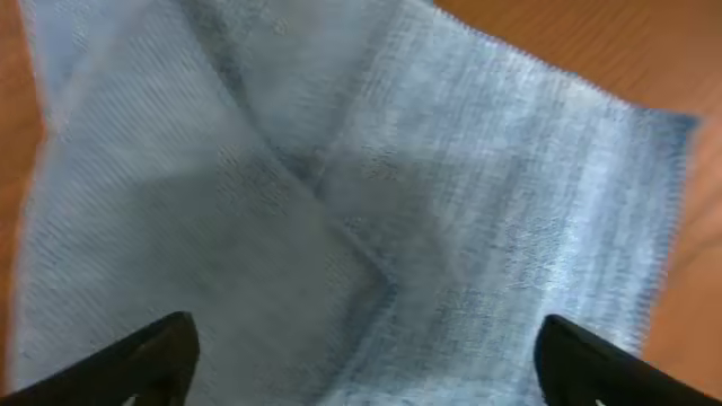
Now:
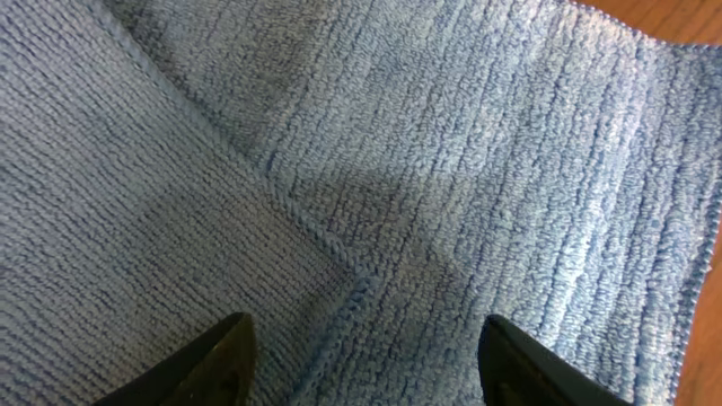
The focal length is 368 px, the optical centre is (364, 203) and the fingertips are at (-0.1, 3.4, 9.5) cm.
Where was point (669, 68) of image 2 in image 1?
[632, 125]
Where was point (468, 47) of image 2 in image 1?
[473, 104]
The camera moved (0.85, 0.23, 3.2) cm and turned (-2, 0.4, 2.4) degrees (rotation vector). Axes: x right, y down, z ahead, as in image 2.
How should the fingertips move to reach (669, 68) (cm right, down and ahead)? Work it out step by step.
Same point in image 1: (632, 125)
Lens distortion: small
Corrected for the turn = (632, 125) rotated by (2, -0.4, -2.4) degrees = (627, 101)
Shift in x = 627 - 669 = -42 px
Pixels from centre = 627 - 364 = 263 px
Depth = (focal length × move right - pixels from centre × move ahead) / shift = (368 × 0.85 - 263 × 3.2) / (-42) = (312.8 - 841.6) / (-42) = -528.8 / (-42) = 12.6 cm
Right of the camera ≈ 10.6 cm
Down from the camera ≈ -4.7 cm
From the fingertips = (right, down, depth) - fingertips = (10.6, -4.7, 12.6) - (-0.1, 3.4, 9.5) = (10.7, -8.1, 3.1) cm
Between the fingers? no
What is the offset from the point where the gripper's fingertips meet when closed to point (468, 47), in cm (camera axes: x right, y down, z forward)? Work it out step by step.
Same point in image 1: (473, 104)
Lens distortion: small
Corrected for the turn = (473, 104) rotated by (2, -0.4, -2.4) degrees = (467, 86)
Shift in y = 86 - 47 = 39 px
Pixels from centre = 86 - 203 = -117 px
Depth = (focal length × move down - pixels from centre × move ahead) / shift = (368 × 0.23 - (-117) × 3.2) / 39 = (84.64 - (-374.4)) / 39 = 459.04 / 39 = 11.8 cm
Right of the camera = (x - centre x) × depth / focal length = (468 - 364) × 11.8 / 368 = 3.3 cm
Down from the camera = (y - centre y) × depth / focal length = (47 - 203) × 11.8 / 368 = -5.0 cm
From the fingertips = (right, down, depth) - fingertips = (3.3, -5.0, 11.8) - (-0.1, 3.4, 9.5) = (3.4, -8.4, 2.3) cm
Between the fingers? no
